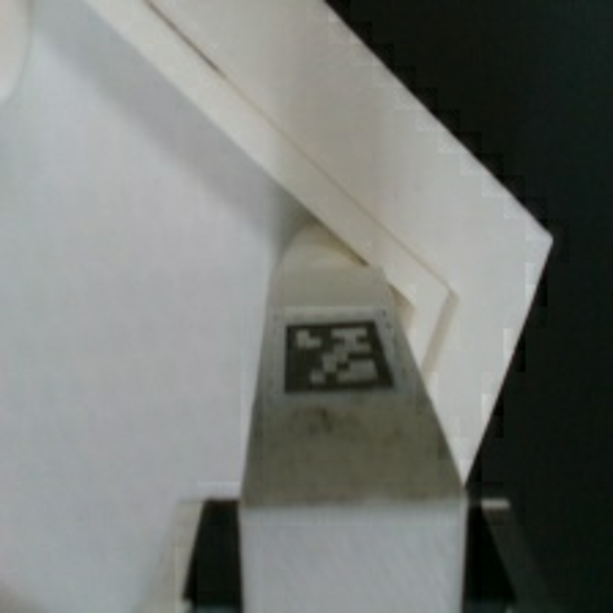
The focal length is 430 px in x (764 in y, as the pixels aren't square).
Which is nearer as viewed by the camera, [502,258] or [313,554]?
[313,554]

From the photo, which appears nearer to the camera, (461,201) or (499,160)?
(461,201)

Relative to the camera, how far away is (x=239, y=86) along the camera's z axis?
0.111 meters

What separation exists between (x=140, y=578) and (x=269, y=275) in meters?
0.083

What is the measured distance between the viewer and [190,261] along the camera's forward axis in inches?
5.67

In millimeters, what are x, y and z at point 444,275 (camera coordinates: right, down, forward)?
(38, -4, 124)

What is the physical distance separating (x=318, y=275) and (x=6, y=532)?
0.135 meters

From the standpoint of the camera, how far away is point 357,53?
11.2 cm

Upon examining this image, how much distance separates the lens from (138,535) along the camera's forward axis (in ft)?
0.526

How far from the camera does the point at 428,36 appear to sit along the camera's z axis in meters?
0.138

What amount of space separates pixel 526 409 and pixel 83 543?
0.549 ft

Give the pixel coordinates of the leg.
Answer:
[343, 384]

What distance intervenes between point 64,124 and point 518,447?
171 mm

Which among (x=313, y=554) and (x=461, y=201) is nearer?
(x=313, y=554)

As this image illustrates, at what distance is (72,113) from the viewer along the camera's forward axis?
0.133 m

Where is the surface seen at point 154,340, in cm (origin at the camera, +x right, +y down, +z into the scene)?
(-5.3, 0.8, 14.8)

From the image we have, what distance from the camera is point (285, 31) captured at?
0.359 ft

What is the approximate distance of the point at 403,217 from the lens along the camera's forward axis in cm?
12.1
